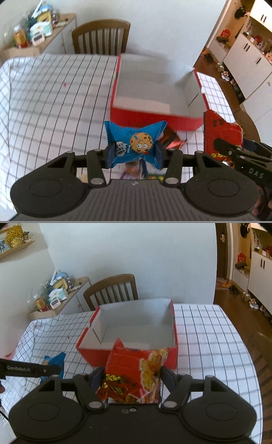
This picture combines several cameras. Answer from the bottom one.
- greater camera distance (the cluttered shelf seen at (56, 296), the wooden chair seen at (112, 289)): the wooden chair
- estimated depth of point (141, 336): 46 cm
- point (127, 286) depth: 106 cm
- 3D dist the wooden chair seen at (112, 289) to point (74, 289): 35 cm
